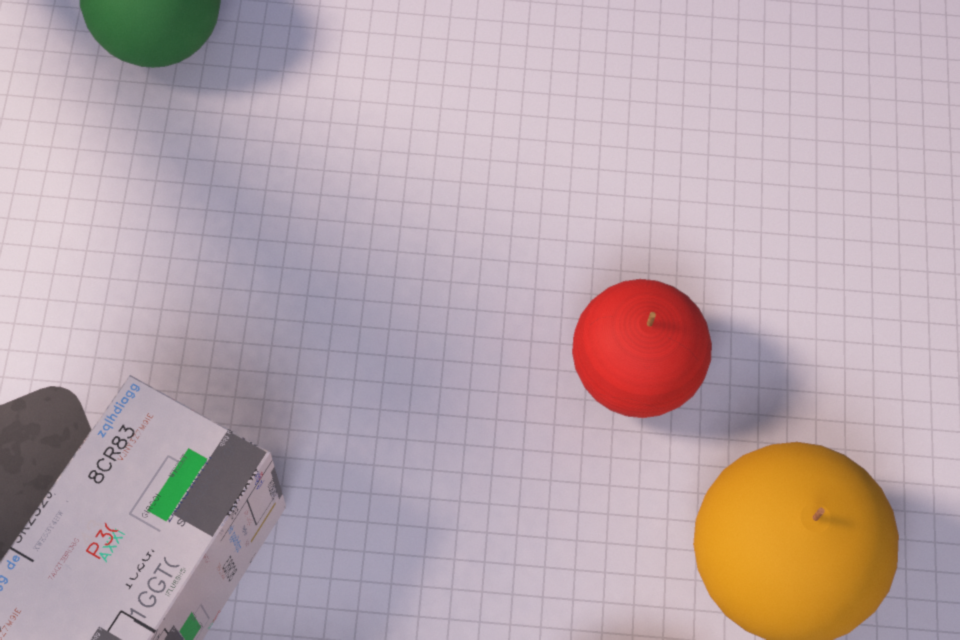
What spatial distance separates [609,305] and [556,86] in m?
0.150

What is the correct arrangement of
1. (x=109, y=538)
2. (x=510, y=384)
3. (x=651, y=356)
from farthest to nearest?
(x=510, y=384) > (x=651, y=356) > (x=109, y=538)

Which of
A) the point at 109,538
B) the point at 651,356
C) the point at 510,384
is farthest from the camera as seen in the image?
the point at 510,384

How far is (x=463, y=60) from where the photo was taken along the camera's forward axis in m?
0.808

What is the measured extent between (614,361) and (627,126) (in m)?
0.153

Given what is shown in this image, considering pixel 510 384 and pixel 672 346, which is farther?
pixel 510 384

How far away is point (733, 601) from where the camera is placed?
655 mm

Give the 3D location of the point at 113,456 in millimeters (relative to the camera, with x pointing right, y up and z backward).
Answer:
(-145, -54, -641)

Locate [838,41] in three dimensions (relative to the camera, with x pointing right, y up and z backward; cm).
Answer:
(18.1, 14.1, -81.9)

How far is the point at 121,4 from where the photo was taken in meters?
0.747

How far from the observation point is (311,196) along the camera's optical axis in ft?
2.548

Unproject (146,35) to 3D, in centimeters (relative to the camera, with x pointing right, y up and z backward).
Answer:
(-15.5, 13.3, -75.4)

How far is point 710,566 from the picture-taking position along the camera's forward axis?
661 millimetres

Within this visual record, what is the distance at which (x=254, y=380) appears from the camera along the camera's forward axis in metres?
0.740

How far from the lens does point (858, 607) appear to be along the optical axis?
647mm

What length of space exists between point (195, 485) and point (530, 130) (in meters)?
0.261

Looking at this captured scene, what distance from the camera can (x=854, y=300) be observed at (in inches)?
30.06

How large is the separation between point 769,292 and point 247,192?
9.97 inches

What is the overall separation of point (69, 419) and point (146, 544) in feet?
0.406

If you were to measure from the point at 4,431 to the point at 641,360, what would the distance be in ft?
0.941

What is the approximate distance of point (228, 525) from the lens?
0.639 metres

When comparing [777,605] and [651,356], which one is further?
[651,356]
